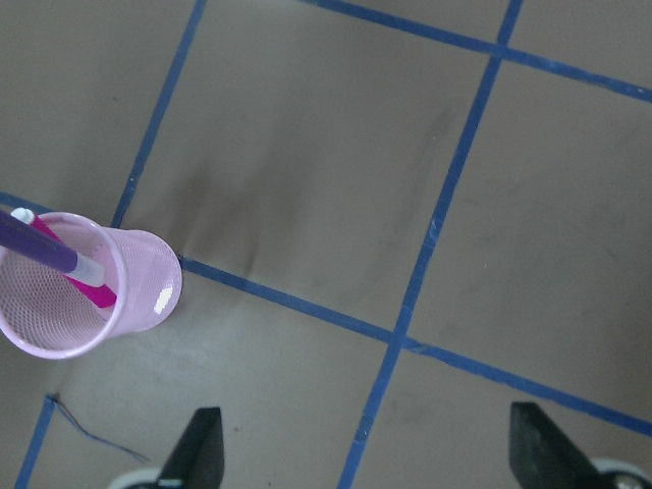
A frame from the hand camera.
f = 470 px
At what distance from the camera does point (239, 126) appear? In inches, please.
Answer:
about 15.0 in
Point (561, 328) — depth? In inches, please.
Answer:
about 13.8 in
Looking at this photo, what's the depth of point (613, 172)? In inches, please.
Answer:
about 13.9 in
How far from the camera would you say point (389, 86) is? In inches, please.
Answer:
about 14.6 in
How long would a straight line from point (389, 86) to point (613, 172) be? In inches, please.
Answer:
about 7.1 in
